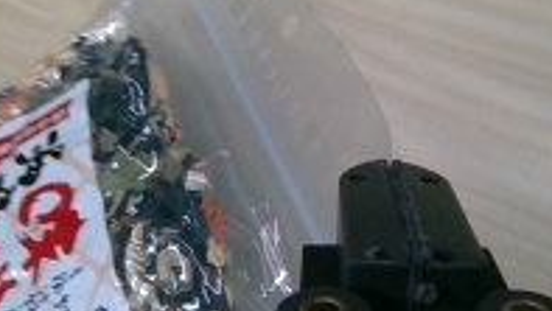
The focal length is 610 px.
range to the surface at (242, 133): 20.7 cm
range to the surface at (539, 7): 18.4 cm
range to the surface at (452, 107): 18.0 cm
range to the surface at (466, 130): 17.5 cm
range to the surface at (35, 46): 27.4 cm
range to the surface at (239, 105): 21.3 cm
